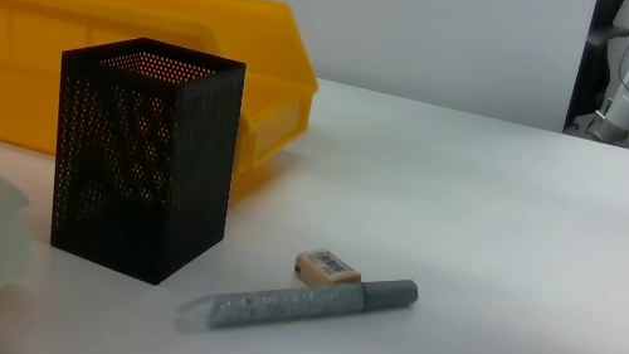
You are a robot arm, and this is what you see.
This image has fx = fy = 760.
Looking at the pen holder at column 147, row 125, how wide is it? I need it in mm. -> My estimate is 97 millimeters.
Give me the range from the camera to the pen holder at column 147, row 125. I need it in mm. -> Maybe 380 millimeters.
